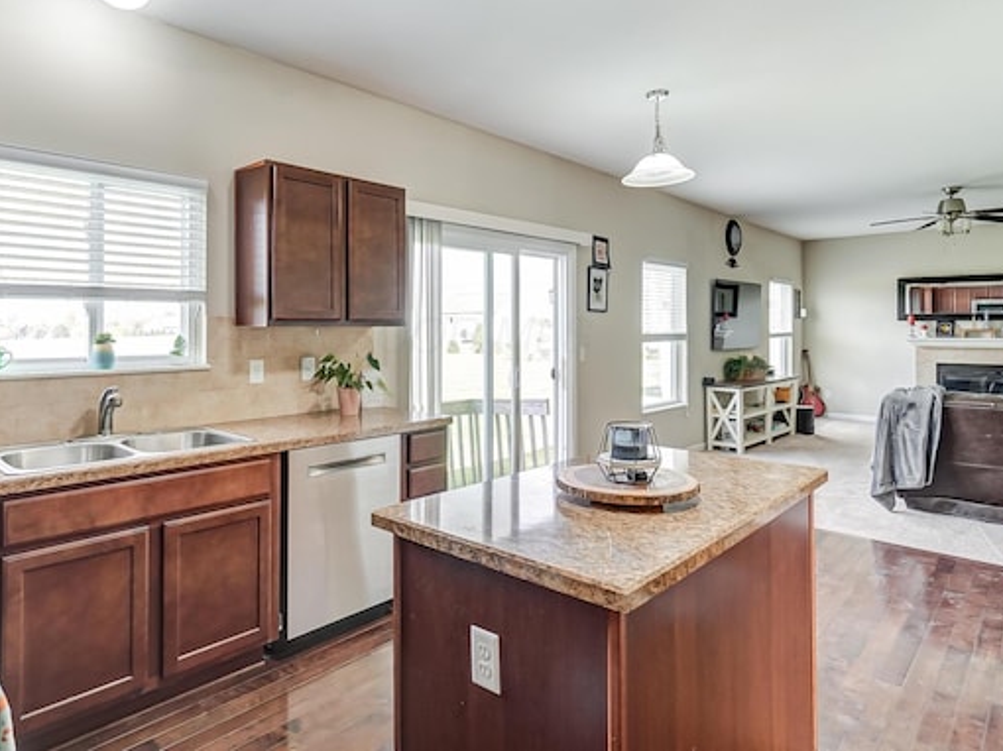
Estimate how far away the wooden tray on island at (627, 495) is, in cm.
160.8
